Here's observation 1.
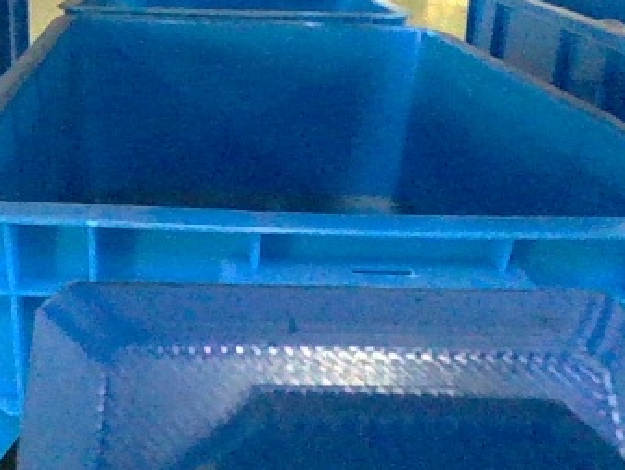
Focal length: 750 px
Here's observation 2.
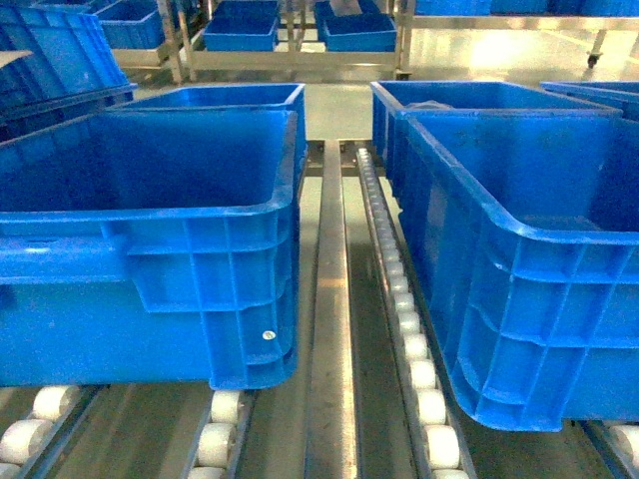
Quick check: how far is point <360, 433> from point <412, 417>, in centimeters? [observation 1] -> roughly 0.6 cm
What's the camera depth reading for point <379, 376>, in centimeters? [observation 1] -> roughly 7.8 cm
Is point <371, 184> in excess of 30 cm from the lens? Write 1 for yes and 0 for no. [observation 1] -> 1
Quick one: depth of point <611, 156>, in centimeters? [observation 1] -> roughly 37.9 cm
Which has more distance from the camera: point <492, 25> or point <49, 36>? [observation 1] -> point <492, 25>
